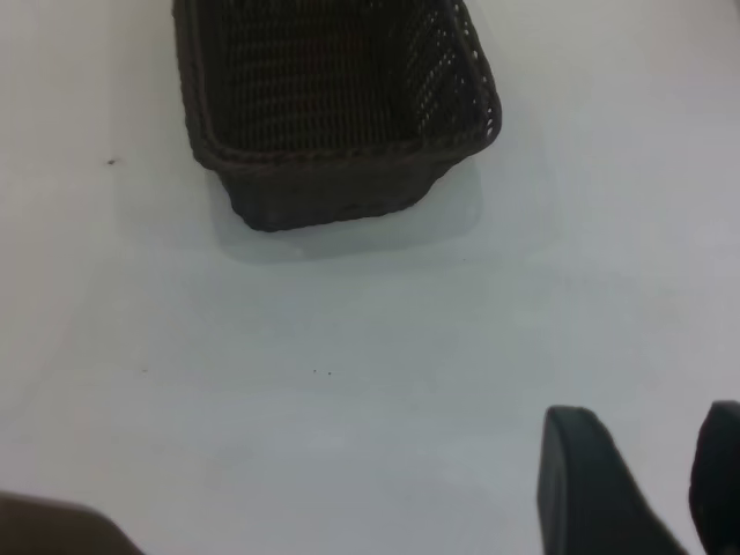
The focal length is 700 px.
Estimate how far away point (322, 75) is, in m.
0.573
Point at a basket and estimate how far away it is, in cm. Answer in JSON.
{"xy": [334, 109], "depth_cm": 55.7}
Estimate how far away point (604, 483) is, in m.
0.098
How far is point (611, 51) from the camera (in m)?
0.627
